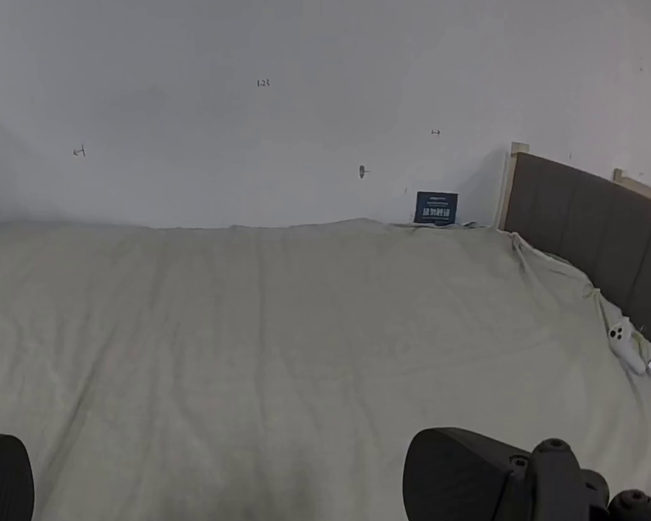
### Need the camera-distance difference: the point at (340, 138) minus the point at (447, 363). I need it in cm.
That's about 58.3 centimeters.

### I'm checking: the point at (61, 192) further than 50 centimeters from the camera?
Yes.

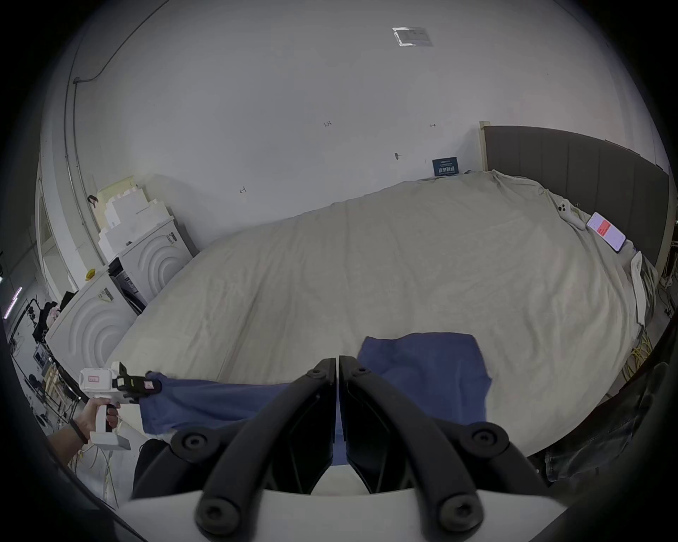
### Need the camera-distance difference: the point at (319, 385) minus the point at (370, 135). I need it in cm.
That's about -89.8 centimeters.

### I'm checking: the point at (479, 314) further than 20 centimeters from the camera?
Yes.

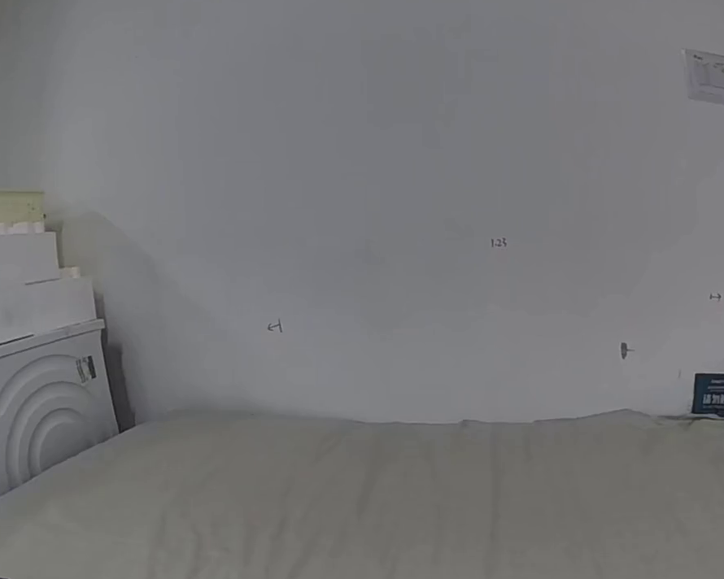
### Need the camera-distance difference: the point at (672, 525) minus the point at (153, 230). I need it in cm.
That's about -94.0 centimeters.

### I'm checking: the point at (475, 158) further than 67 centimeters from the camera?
Yes.

